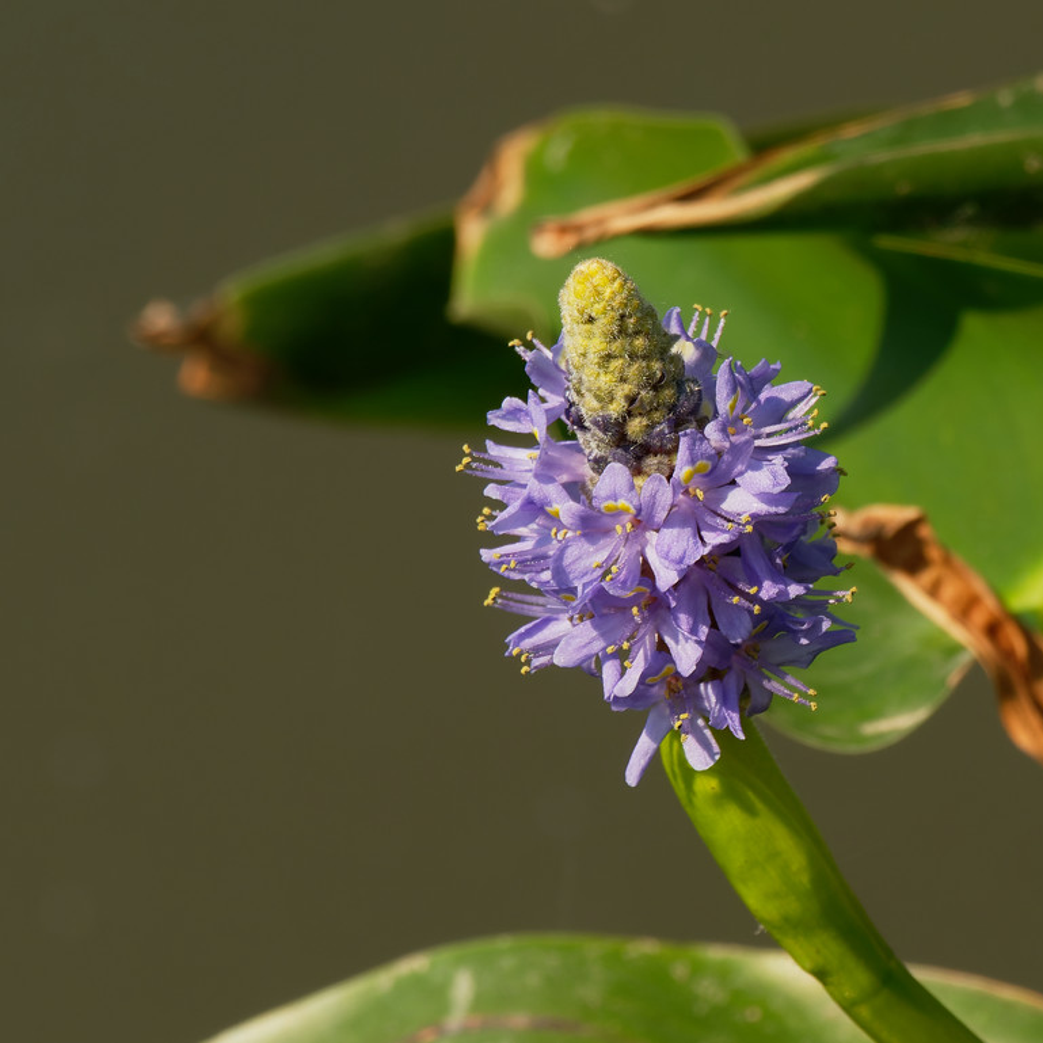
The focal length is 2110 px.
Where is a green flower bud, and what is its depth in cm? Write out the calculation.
Location: (621, 372)
Edges: (590, 262), (648, 472)
Size in the image = √((648 - 590)² + (472 - 262)²) = 218 px
Actual size ≈ 2.4 cm
Distance = focal length × actual size / size in the image = 2110 × 2.4 / 218 = 23.2 cm
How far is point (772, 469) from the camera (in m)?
0.230
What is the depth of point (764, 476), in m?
0.229
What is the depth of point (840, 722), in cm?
33.8
